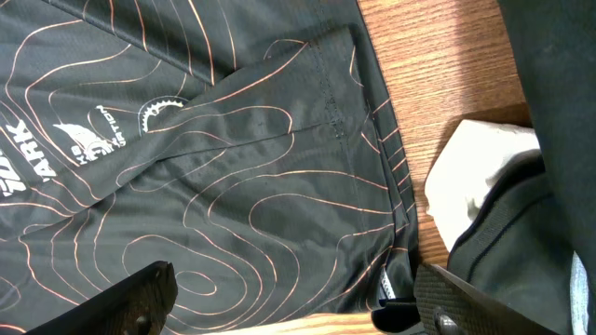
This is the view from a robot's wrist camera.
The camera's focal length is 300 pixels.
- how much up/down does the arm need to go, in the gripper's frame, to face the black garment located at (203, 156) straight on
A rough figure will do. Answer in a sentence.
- In the gripper's frame, the black garment located at (203, 156) sits relative to its pointing line, up or down, at 4 mm up.
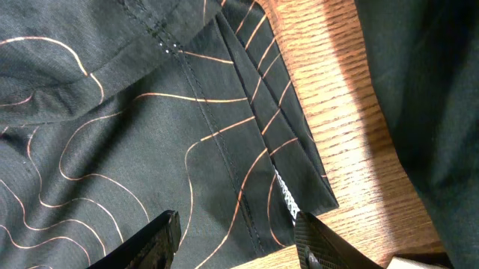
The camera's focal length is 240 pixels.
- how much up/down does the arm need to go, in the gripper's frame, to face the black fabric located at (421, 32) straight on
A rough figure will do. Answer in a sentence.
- In the gripper's frame, the black fabric located at (421, 32) sits relative to its pointing line, up or down, at 69 mm up.
